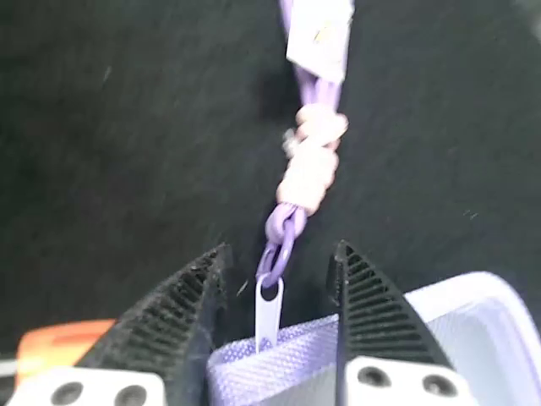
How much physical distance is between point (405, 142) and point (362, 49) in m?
0.051

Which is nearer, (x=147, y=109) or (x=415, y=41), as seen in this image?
(x=147, y=109)

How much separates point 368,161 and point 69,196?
0.416 feet

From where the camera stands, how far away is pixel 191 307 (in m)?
0.102

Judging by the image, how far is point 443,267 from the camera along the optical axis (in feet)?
0.587

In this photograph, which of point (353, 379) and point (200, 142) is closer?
point (353, 379)

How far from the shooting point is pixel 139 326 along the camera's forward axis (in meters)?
0.093

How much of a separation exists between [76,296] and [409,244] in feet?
0.456

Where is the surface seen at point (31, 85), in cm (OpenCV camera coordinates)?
(-8.7, -4.3, 14.2)

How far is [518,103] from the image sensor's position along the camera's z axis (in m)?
0.215

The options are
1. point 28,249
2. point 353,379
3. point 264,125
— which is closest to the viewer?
point 353,379

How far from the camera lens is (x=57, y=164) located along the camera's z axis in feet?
0.455

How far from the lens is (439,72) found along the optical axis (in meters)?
0.202

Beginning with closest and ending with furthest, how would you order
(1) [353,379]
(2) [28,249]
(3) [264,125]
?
(1) [353,379] < (2) [28,249] < (3) [264,125]

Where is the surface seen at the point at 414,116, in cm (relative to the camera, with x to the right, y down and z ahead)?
(7.4, -4.2, 19.1)

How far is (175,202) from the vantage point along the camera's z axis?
14.9 centimetres

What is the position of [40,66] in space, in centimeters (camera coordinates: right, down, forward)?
(-8.5, -5.0, 14.5)

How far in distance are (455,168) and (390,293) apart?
114mm

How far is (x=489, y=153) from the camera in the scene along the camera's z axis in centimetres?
20.0

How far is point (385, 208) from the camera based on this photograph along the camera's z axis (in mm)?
177

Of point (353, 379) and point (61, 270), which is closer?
point (353, 379)

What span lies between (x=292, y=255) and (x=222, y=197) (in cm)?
3.7
